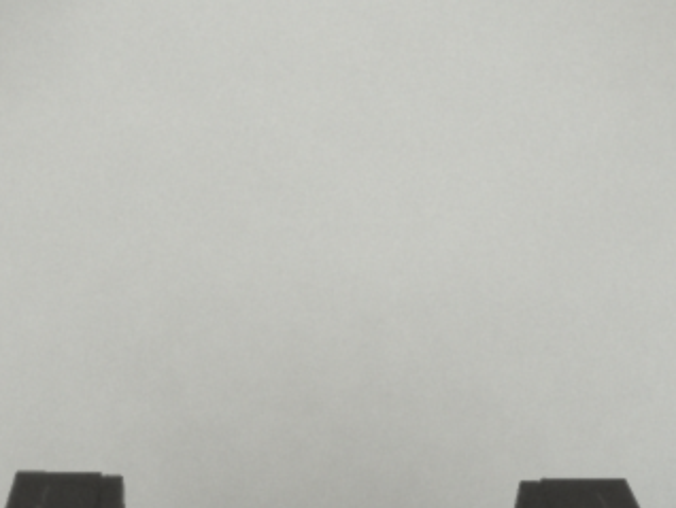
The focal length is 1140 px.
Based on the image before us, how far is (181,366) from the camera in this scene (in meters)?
0.21

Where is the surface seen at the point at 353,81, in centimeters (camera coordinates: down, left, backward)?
(-2.7, -0.3, -17.9)

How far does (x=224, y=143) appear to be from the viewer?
0.18m

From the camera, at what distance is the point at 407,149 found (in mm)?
186

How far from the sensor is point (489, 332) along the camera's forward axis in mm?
209

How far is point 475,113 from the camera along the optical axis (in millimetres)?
183

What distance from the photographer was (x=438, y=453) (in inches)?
8.85

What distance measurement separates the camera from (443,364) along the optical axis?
0.696 feet

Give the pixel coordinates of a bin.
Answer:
[217,160]

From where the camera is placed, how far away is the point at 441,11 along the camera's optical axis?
17.3 centimetres
